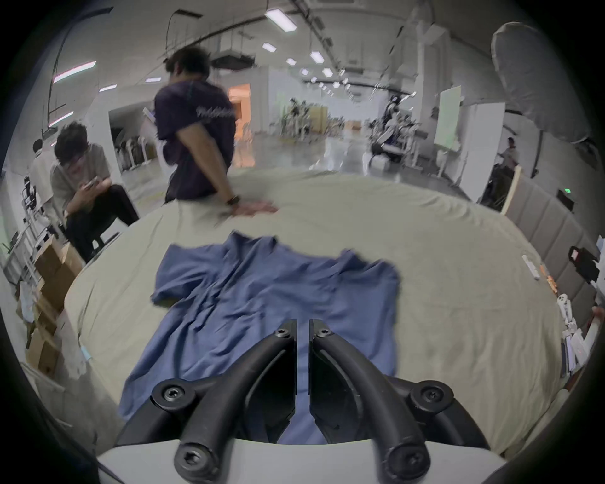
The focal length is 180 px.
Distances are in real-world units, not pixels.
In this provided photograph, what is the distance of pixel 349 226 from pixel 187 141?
558 mm

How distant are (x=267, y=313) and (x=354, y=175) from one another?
79.2cm

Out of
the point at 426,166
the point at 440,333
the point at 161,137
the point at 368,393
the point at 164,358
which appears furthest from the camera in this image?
the point at 426,166

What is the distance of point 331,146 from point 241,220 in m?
4.390

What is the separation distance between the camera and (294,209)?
557 millimetres

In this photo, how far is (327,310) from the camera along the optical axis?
0.957ft

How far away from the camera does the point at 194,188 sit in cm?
60.9

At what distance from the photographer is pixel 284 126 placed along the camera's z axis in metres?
5.500

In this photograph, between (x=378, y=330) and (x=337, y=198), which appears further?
(x=337, y=198)

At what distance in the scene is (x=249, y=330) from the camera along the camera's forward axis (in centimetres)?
25.6

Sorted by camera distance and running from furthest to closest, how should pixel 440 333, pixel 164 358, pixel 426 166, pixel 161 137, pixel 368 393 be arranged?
pixel 426 166, pixel 161 137, pixel 440 333, pixel 164 358, pixel 368 393

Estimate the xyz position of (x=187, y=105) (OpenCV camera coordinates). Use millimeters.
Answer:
(-356, -423, 367)

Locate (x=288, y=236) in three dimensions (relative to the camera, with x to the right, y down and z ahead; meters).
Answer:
(-0.037, -0.015, 0.448)

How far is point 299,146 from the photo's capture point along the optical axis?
3.988 m

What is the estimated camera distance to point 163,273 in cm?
30.6

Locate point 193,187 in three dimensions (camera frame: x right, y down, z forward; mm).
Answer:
(-433, -219, 602)

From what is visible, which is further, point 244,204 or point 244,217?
point 244,204

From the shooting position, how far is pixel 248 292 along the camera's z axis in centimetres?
30.1

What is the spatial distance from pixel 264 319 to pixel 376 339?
0.185m

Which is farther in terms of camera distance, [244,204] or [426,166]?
[426,166]

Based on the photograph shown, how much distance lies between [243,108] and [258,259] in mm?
7532

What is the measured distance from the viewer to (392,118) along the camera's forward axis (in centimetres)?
280.3

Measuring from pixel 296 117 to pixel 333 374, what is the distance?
6.732 meters
